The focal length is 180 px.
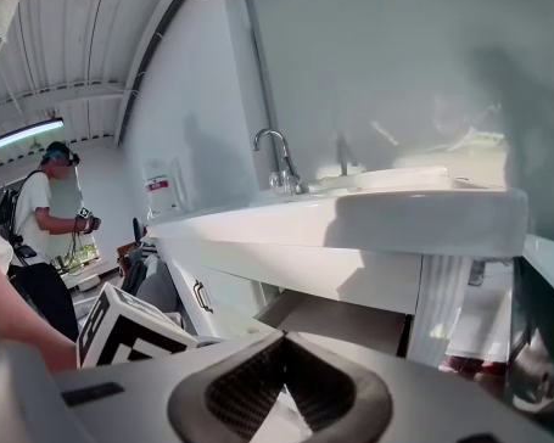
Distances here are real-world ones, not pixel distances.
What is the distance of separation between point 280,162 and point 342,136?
34.4 centimetres

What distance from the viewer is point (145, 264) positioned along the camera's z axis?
4.420ft

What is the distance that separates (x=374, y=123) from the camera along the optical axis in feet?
2.055

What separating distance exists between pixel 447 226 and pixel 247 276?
33.6cm

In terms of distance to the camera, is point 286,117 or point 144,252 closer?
point 286,117

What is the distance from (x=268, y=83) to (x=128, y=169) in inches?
132.38

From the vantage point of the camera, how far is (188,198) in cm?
145.4

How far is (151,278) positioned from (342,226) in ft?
4.744

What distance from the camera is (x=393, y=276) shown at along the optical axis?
0.564ft

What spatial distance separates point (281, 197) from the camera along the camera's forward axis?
2.346ft

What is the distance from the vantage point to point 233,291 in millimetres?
417

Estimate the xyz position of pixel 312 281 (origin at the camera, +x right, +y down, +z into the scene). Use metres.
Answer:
(0.051, 0.087, 0.254)

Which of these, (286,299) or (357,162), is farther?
(357,162)

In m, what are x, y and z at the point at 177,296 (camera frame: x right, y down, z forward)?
(-0.795, 0.566, 1.289)

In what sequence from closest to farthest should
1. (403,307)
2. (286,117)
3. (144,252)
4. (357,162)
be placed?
(403,307), (357,162), (286,117), (144,252)

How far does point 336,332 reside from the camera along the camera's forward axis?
28.5cm

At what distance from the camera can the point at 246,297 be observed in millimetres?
383

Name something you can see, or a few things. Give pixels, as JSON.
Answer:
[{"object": "person", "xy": [49, 216]}, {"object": "strip light", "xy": [24, 133]}]
